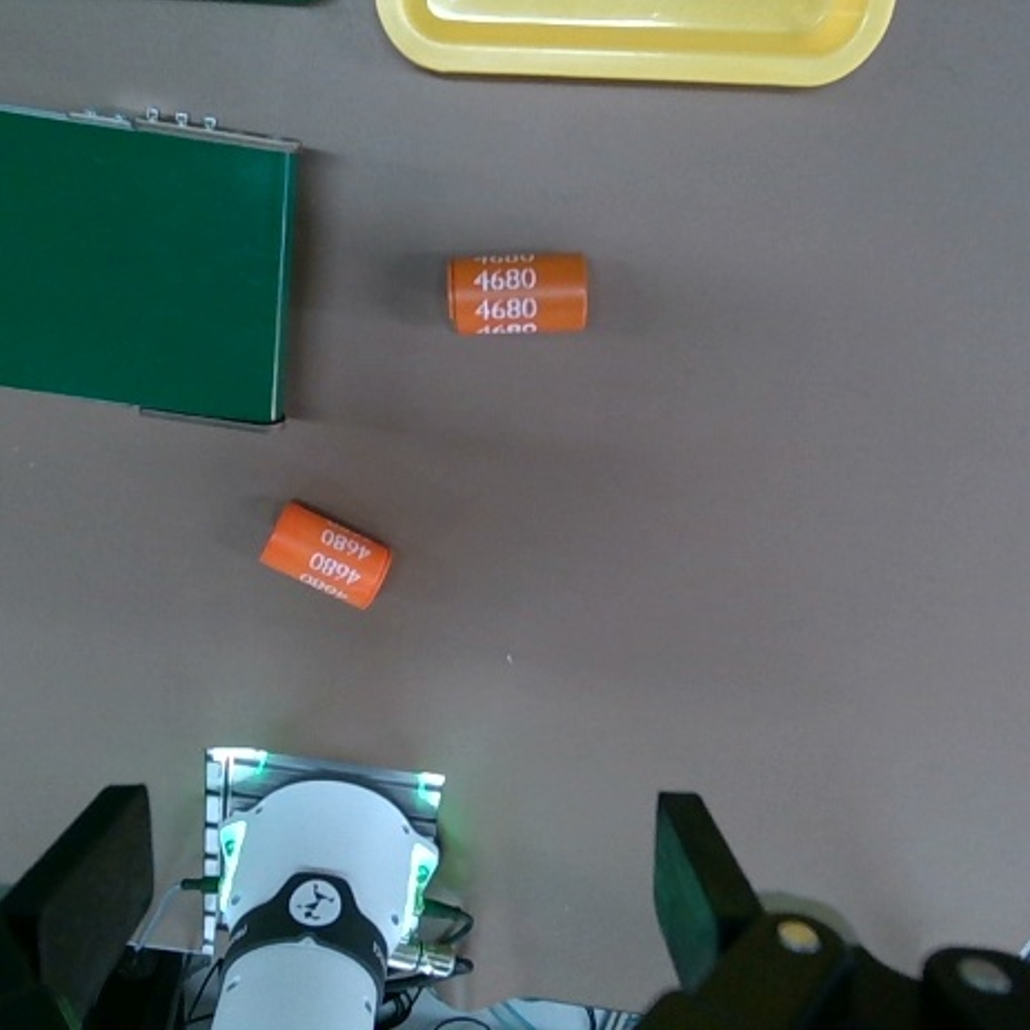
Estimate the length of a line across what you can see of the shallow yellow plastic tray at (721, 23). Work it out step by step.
Real span ≈ 25.9 cm
Edge pixels: (383, 24), (886, 24)
Span in pixels = 886 - 383 = 503 px
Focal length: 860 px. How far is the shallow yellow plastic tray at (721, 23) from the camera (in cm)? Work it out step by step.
Distance = focal length * real span / span in pixels = 860 * 25.9 / 503 = 44.3 cm
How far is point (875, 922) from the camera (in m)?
0.797
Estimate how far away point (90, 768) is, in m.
0.726
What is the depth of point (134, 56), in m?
0.477
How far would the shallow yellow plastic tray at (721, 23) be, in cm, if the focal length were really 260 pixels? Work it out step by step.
Distance = focal length * real span / span in pixels = 260 * 25.9 / 503 = 13.4 cm
